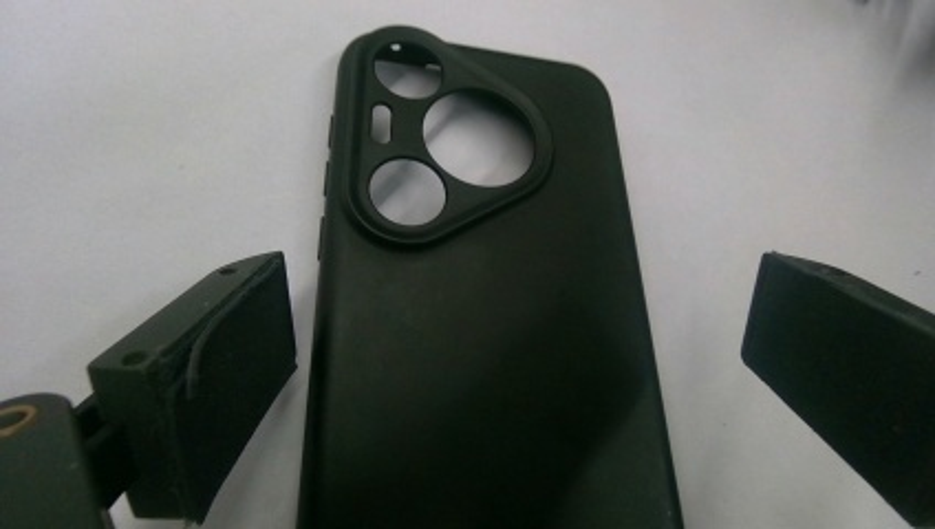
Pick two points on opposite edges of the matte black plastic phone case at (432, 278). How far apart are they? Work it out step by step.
Actual size ≈ 7.6 cm
Edges: (320, 278), (638, 278)
Size in the image = 638 − 320 = 318 px
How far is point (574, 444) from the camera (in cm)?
10.0
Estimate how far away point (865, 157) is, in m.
0.17
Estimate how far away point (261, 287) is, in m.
0.08
